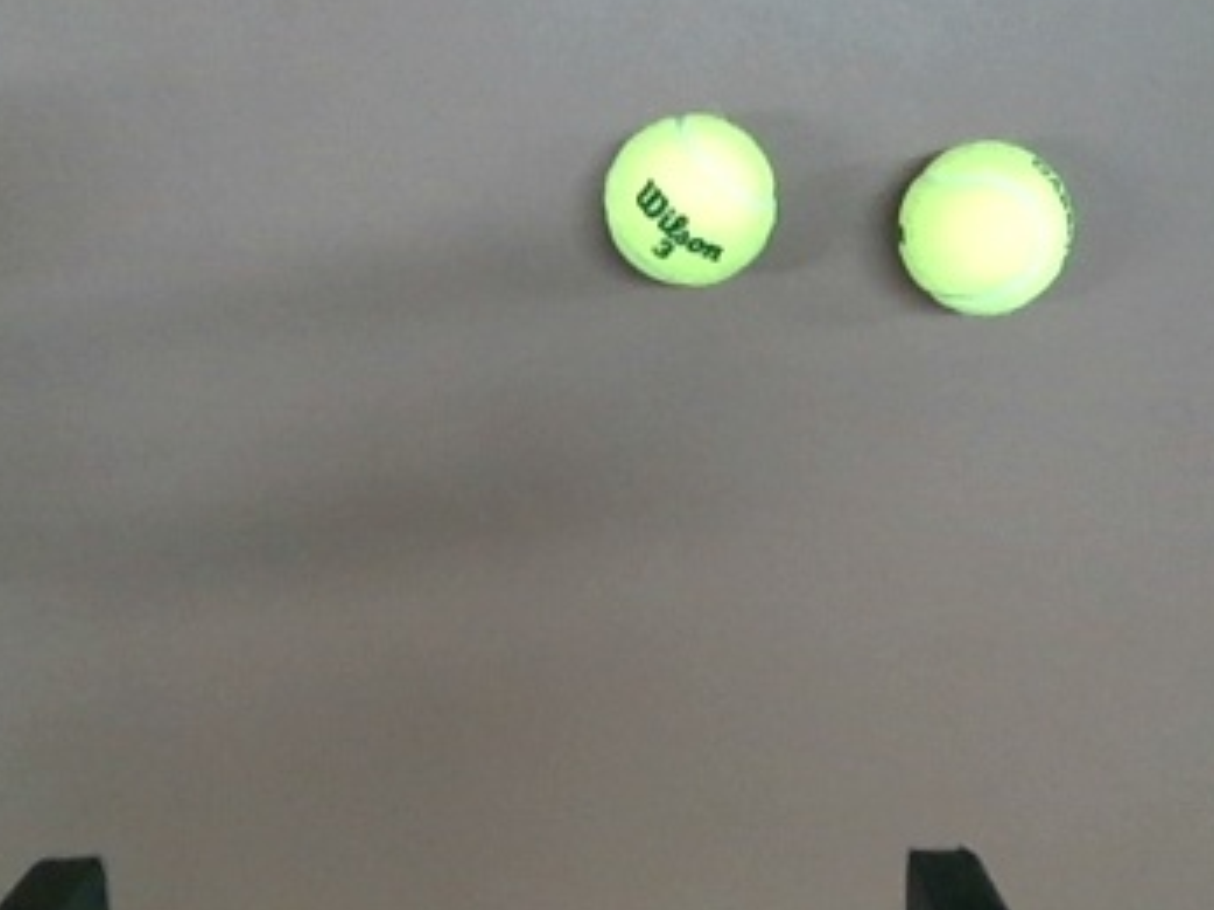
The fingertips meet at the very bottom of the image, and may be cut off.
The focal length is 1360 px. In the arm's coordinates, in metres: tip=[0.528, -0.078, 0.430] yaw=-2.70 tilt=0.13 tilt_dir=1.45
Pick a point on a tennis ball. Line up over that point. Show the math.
Tennis ball: pixel (687, 183)
Where the gripper would land: (632, 299)
Gap right in the image ≈ 0.023 m
Gap up in the image ≈ 0.055 m
Image right, in the arm's axes = (cos(yaw), sin(yaw)) = (cos(-2.70), sin(-2.70)) = (-0.904, -0.427)
Image up, in the arm's axes = (-sin(yaw), cos(yaw)) = (0.427, -0.904)
Move = gap right × image right + gap up × image up = 0.023 × (-0.904, -0.427) + 0.055 × (0.427, -0.904) = (0.003, -0.060) m
New position = tip + move = (0.528, -0.078) + (0.003, -0.060) = (0.531, -0.138) m
Length of the move = √(0.003² + (-0.060)²) = 0.060 m
Already lined up (within 0.02 m)? 0.060 ≥ 0.02, so no
